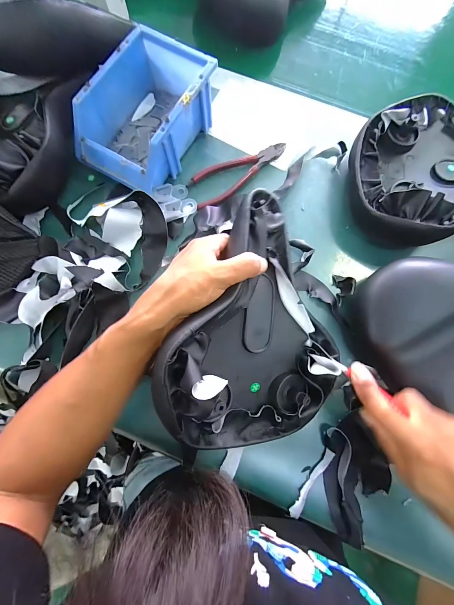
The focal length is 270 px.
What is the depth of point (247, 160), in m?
0.365
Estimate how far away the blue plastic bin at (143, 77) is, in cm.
35.0
